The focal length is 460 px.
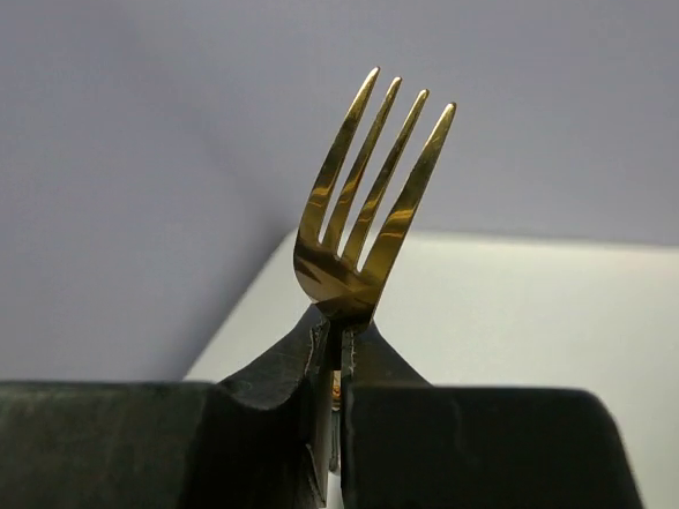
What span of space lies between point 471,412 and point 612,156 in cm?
50.0

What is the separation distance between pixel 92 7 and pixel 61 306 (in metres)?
0.439

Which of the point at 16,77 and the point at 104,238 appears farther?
the point at 104,238

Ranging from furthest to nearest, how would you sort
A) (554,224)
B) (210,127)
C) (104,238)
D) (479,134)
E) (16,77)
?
1. (210,127)
2. (104,238)
3. (16,77)
4. (554,224)
5. (479,134)

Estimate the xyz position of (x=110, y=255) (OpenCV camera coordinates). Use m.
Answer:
(-0.353, 0.002, 0.711)

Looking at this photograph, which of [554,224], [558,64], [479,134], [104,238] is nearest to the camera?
[558,64]

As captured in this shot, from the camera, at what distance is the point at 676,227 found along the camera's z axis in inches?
18.37

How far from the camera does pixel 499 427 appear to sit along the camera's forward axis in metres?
0.032

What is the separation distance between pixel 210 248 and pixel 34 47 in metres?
0.389

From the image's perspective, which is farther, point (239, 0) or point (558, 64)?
point (239, 0)

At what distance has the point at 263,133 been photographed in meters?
0.703

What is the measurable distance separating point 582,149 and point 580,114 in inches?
1.65

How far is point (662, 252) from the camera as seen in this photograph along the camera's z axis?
1.620 ft

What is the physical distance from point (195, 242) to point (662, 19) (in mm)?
715

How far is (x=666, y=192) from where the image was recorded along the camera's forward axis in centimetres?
44.1

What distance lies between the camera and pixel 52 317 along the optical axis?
66.0cm

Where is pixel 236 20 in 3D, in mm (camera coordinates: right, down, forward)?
(-126, -286, 551)

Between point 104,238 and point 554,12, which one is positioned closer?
point 554,12

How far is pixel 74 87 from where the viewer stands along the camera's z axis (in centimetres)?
66.0

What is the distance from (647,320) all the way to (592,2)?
31.1cm

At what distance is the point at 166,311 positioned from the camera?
2.570 feet

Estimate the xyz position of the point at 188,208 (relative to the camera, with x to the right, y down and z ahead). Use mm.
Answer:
(-262, -81, 803)

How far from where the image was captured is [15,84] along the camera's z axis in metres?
0.610
